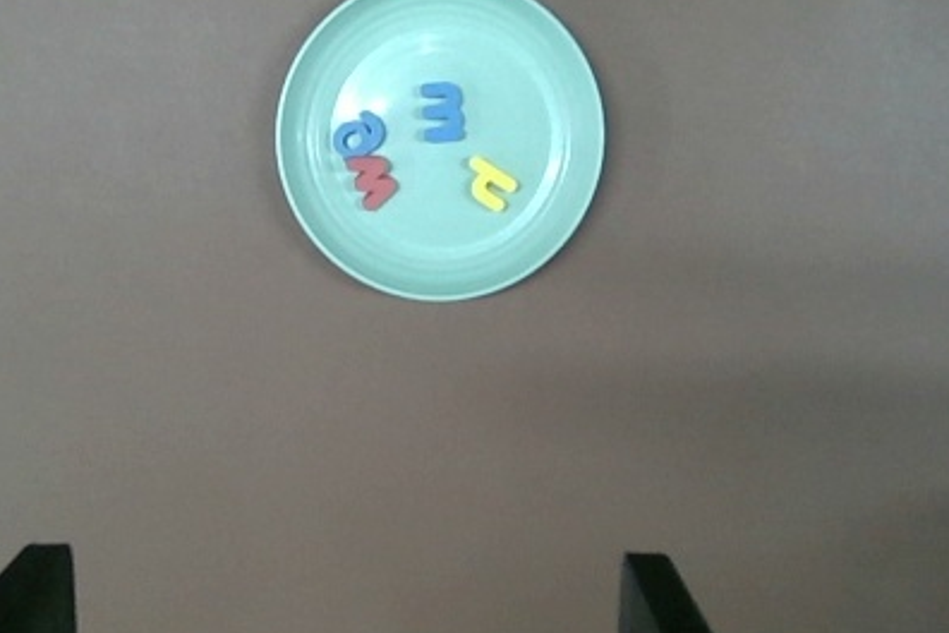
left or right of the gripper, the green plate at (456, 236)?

right

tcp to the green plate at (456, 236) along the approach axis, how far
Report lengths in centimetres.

43.2

